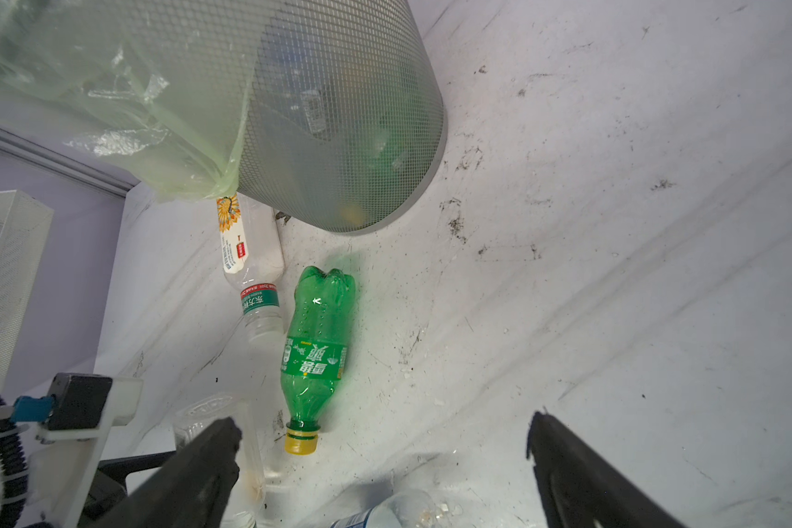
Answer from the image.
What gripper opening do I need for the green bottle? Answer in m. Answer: 0.058 m.
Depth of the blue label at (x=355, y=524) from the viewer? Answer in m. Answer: 0.238 m.
